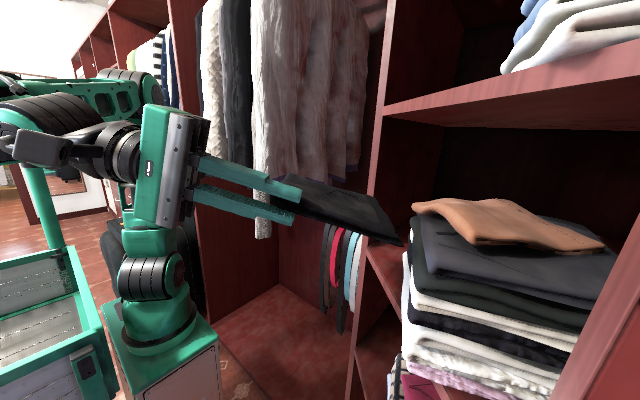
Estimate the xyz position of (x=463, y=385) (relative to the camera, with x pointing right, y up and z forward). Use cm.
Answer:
(16.8, -21.7, 26.6)

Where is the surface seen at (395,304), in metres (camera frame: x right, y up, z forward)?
(0.134, -0.186, 0.405)

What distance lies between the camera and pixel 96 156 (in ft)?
0.734

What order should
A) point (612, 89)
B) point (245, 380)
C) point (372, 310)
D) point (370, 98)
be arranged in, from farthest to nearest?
point (245, 380) → point (370, 98) → point (372, 310) → point (612, 89)

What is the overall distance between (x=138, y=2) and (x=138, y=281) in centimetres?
183.1

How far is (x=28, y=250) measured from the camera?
7.967 ft

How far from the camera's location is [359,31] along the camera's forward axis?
3.103ft

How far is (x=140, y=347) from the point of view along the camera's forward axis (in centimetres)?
58.1

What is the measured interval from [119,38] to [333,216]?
7.558ft

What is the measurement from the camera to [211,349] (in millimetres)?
659

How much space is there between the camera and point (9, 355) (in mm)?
518

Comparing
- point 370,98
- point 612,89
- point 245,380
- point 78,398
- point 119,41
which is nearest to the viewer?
point 612,89

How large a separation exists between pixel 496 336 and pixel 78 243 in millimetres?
3802

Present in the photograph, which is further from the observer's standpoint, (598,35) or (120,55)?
(120,55)

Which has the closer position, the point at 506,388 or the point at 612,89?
the point at 612,89

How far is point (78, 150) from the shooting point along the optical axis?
0.204m

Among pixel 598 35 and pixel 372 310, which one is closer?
pixel 598 35

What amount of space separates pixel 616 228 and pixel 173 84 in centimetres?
182.9

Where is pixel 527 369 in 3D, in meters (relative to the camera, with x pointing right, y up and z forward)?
(0.220, -0.179, 0.241)

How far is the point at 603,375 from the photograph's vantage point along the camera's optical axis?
118mm

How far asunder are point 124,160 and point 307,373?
142.6cm

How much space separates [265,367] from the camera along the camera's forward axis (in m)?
1.270

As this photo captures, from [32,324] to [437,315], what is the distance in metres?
0.970
